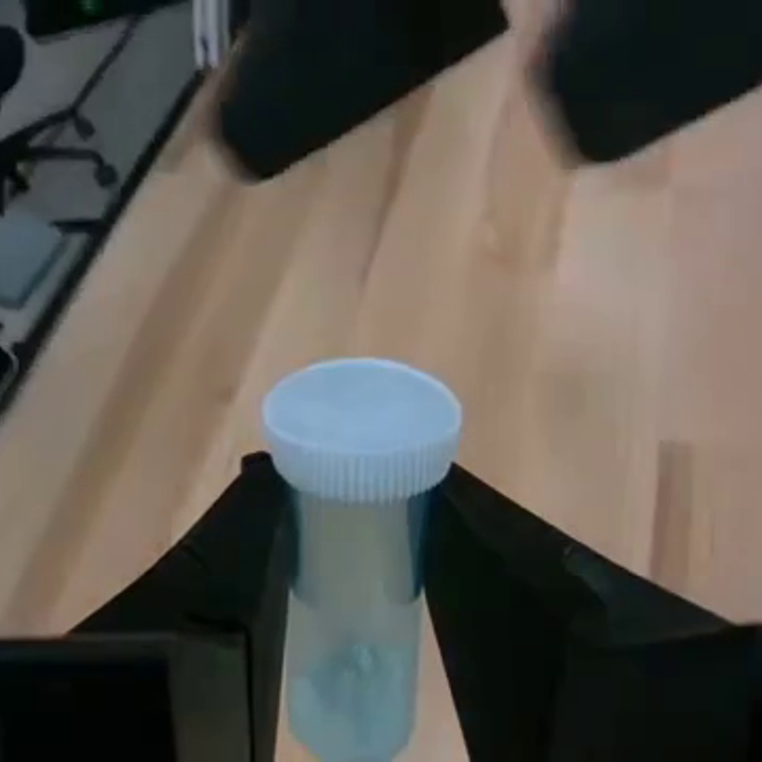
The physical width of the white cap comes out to 0.9 inches.
